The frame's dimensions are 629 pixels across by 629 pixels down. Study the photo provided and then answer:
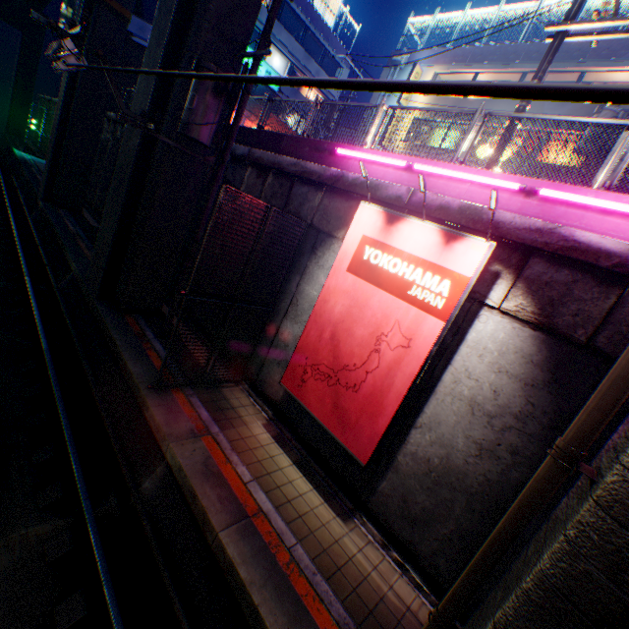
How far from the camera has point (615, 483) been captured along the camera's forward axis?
8.44 ft

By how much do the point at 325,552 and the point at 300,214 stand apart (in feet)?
24.1

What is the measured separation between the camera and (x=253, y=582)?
448 cm

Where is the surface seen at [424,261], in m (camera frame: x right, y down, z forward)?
(1.87, -0.90, 5.38)

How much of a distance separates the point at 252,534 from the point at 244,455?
5.52ft

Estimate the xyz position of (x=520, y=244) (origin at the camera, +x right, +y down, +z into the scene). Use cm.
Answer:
(326, -111, 497)

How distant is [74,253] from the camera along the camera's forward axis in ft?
42.9

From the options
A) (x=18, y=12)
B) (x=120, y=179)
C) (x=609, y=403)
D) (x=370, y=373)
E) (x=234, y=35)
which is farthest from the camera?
(x=18, y=12)

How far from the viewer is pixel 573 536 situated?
270cm

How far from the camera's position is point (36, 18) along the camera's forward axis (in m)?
5.38

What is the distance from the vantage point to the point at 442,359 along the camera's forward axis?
5.68 m

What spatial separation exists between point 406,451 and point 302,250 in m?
5.26

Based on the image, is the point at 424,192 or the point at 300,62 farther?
the point at 300,62

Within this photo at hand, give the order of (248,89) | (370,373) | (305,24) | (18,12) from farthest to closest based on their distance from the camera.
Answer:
1. (18,12)
2. (305,24)
3. (248,89)
4. (370,373)

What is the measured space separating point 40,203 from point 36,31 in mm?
40471

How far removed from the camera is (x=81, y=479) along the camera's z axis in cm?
566

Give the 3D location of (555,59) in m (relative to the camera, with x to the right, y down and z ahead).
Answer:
(12.69, -13.42, 16.55)

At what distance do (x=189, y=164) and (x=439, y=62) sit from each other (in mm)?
20442

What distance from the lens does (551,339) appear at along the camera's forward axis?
15.4ft

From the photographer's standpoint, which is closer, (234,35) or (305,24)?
(234,35)

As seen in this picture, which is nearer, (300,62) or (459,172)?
(459,172)

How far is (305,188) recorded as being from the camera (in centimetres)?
830

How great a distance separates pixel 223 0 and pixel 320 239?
6790 mm
